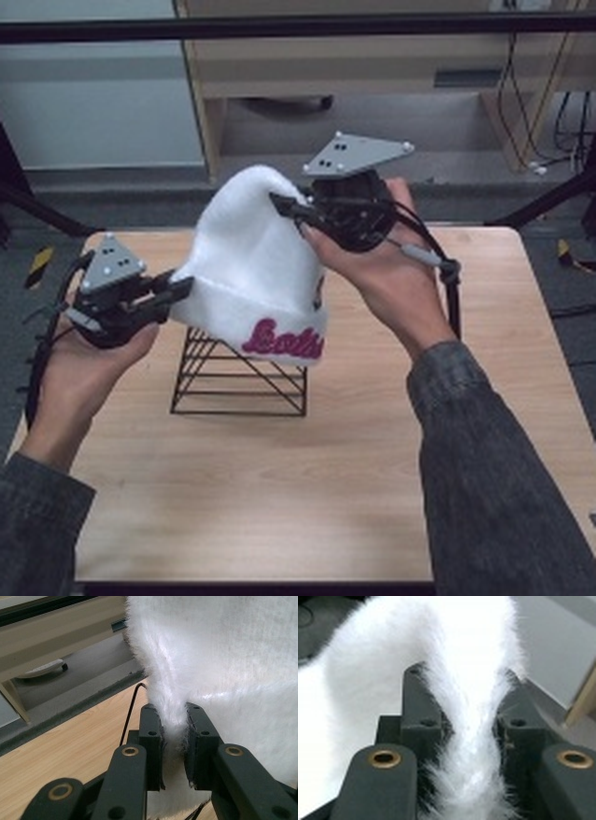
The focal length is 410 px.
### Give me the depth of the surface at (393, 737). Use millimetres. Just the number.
91

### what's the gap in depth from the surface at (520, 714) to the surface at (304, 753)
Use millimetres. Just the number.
94

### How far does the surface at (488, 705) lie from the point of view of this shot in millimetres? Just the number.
93

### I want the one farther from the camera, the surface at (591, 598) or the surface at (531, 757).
surface at (591, 598)

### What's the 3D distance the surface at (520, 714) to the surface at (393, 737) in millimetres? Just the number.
28

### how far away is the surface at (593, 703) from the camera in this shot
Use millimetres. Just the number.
1631

